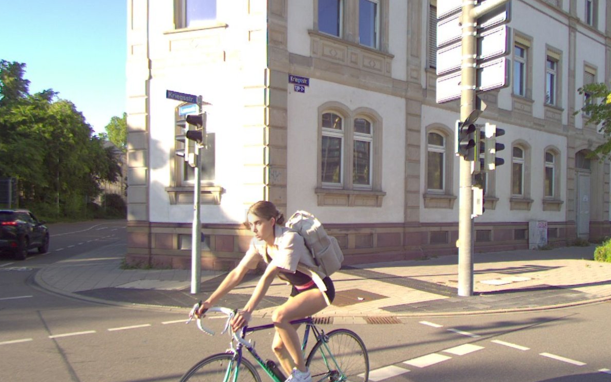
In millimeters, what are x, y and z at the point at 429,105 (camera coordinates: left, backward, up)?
(-3741, -15182, 2469)

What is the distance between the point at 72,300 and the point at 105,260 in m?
5.58

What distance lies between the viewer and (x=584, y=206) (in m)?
22.2

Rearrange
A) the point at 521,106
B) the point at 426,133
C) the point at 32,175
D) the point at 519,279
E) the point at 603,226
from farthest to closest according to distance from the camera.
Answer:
the point at 32,175, the point at 603,226, the point at 521,106, the point at 426,133, the point at 519,279

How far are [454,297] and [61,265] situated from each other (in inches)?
389

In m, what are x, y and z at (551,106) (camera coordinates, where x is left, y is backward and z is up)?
(-9.67, -19.61, 3.18)

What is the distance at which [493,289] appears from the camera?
9.67 meters

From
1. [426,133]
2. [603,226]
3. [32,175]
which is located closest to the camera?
[426,133]

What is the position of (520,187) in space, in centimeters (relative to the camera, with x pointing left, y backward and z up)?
(-806, -1867, 12)

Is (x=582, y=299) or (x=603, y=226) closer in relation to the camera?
(x=582, y=299)

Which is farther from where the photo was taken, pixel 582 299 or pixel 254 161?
pixel 254 161

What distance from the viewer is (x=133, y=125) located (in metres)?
12.8

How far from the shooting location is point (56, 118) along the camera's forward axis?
51.1 metres

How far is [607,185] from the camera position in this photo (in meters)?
22.6

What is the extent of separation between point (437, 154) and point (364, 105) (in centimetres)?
367

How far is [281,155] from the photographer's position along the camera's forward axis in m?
11.6

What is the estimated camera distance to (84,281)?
10717 mm

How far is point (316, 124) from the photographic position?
12326 millimetres

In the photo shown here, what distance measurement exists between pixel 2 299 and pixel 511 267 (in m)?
11.0

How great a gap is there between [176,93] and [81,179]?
5808 cm

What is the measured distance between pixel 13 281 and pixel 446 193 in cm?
1159

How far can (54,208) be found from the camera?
171ft

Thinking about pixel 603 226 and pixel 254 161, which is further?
pixel 603 226
